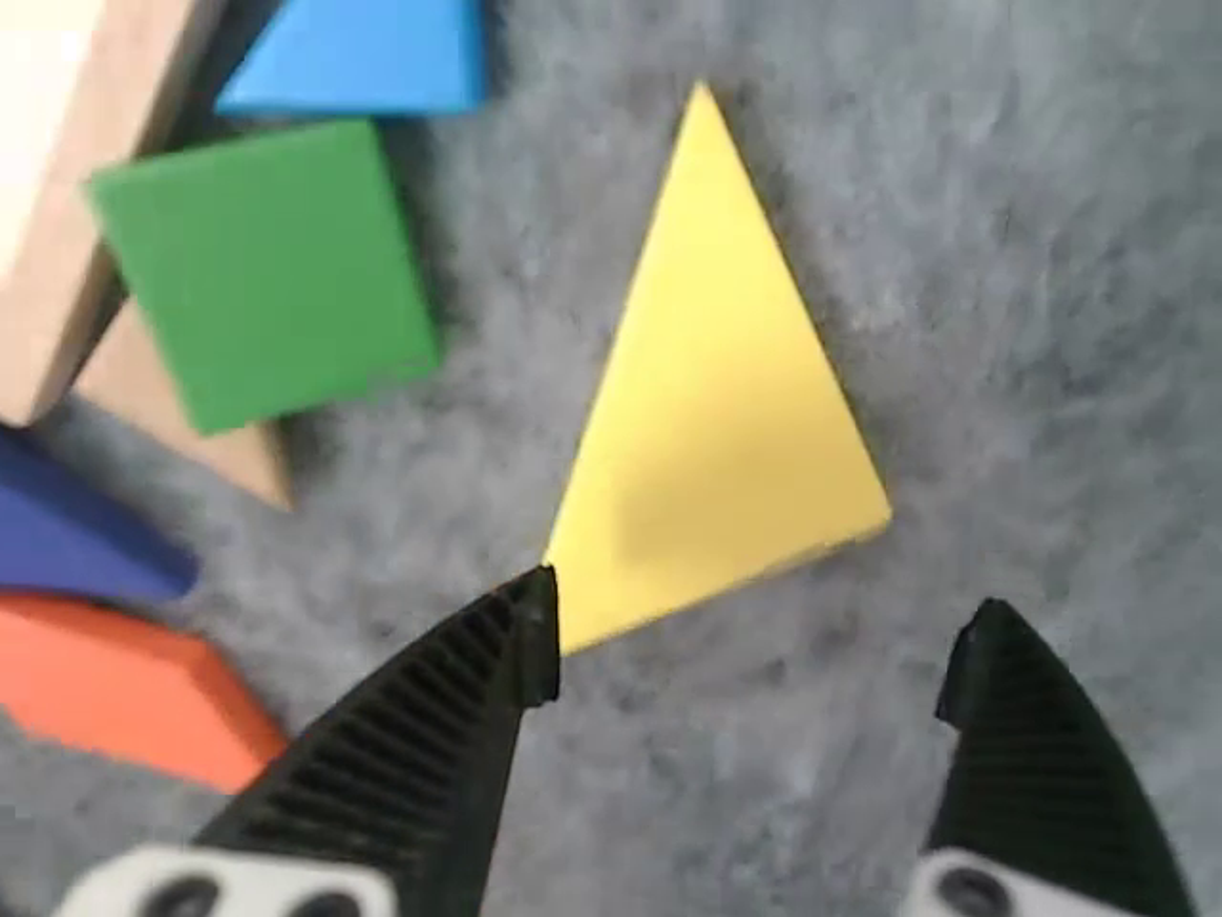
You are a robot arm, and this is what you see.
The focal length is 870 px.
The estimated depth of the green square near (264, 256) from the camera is 11.6 cm.
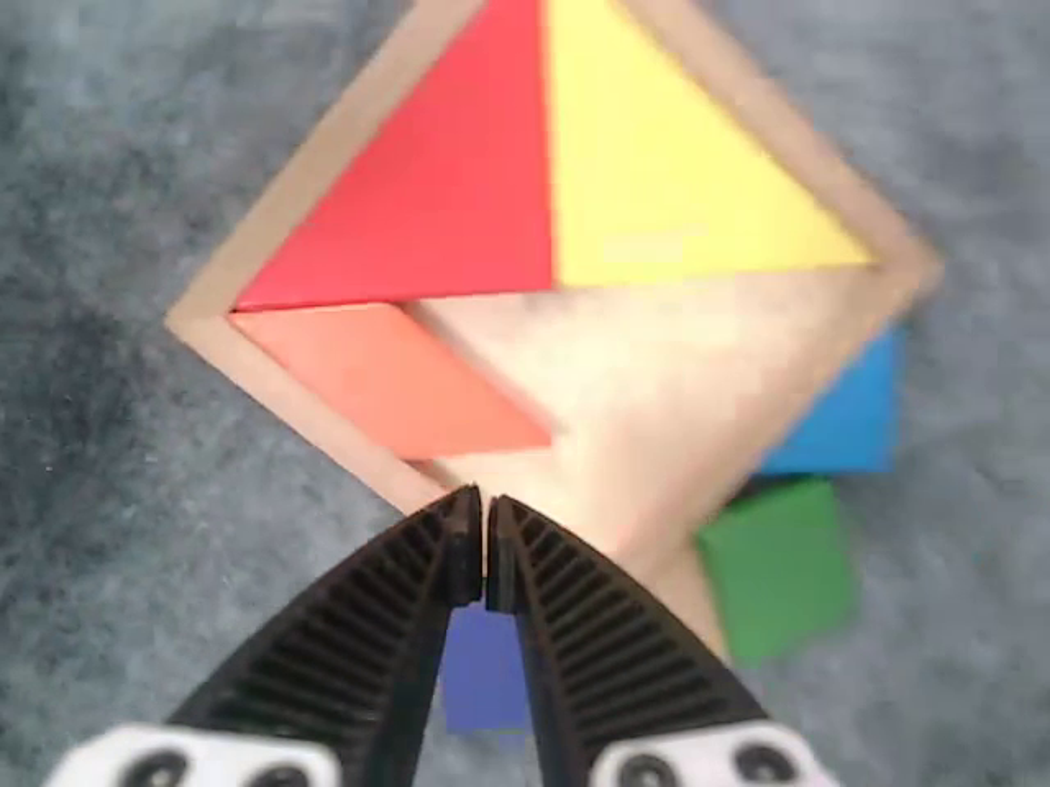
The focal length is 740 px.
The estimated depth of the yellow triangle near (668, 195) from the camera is 16.7 cm.
